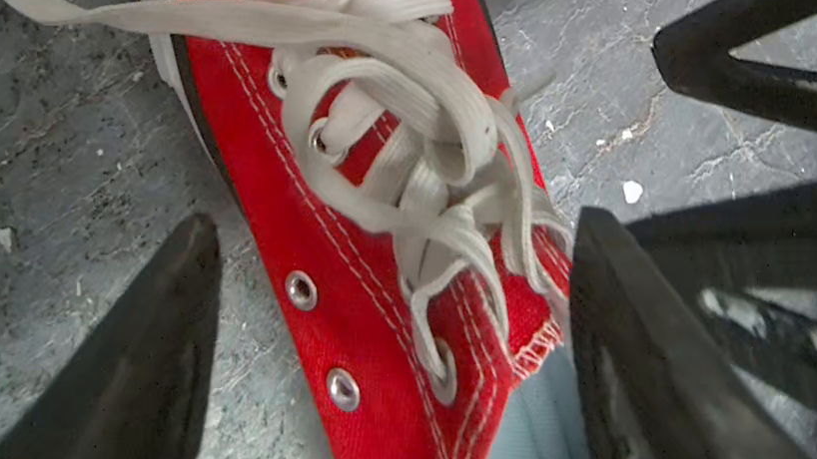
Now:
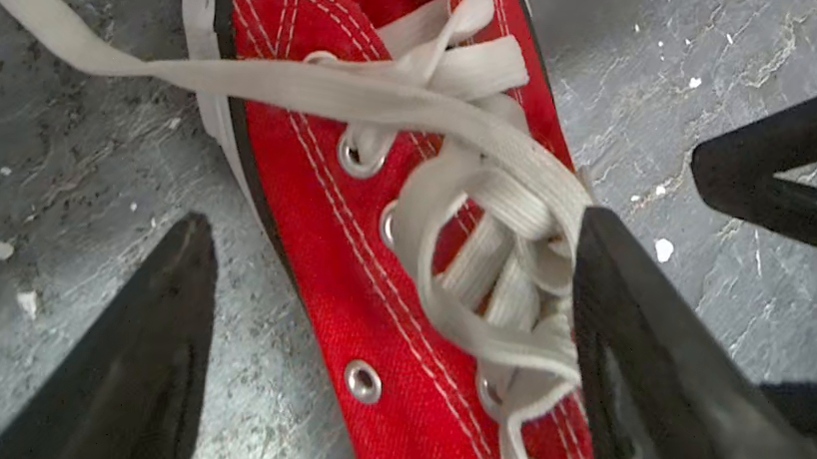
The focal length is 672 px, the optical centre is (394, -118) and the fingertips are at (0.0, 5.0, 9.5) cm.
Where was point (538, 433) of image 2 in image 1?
[440, 309]
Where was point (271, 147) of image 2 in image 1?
[210, 80]
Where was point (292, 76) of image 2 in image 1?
[221, 9]
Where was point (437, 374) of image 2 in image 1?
[363, 274]
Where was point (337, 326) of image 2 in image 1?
[276, 241]
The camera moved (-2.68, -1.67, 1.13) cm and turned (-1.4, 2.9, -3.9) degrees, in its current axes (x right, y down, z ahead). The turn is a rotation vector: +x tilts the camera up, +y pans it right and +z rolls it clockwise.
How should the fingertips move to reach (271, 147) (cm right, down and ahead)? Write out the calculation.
Match in image 1: (210, 80)
Lens distortion: small
With the camera's turn undone = (210, 80) rotated by (1.4, -2.9, 3.9) degrees = (162, 51)
Shift in x = 162 - 271 = -109 px
Pixels from centre = 162 - 394 = -232 px
Depth = (focal length * move right - pixels from centre * move ahead) / shift = (672 * (-2.68) - (-232) * 1.13) / (-109) = (-1800.96 - (-262.16)) / (-109) = -1538.8 / (-109) = 14.1 cm
Right of the camera ≈ -2.6 cm
Down from the camera ≈ 5.2 cm
From the fingertips = (right, down, depth) - fingertips = (-2.6, 5.2, 14.1) - (0.0, 5.0, 9.5) = (-2.6, 0.2, 4.6) cm
Would closing now pinch that exact spot? no
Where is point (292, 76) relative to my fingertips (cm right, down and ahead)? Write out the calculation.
Match in image 1: (221, 9)
Lens distortion: small
With the camera's turn undone = (221, 9) rotated by (1.4, -2.9, 3.9) degrees = (177, -20)
Shift in x = 177 - 292 = -115 px
Pixels from centre = 177 - 394 = -217 px
Depth = (focal length * move right - pixels from centre * move ahead) / shift = (672 * (-2.68) - (-217) * 1.13) / (-115) = (-1800.96 - (-245.21)) / (-115) = -1555.75 / (-115) = 13.5 cm
Right of the camera ≈ -2.1 cm
Down from the camera ≈ 3.7 cm
From the fingertips = (right, down, depth) - fingertips = (-2.1, 3.7, 13.5) - (0.0, 5.0, 9.5) = (-2.1, -1.3, 4.0) cm
Would closing now pinch that exact spot? no
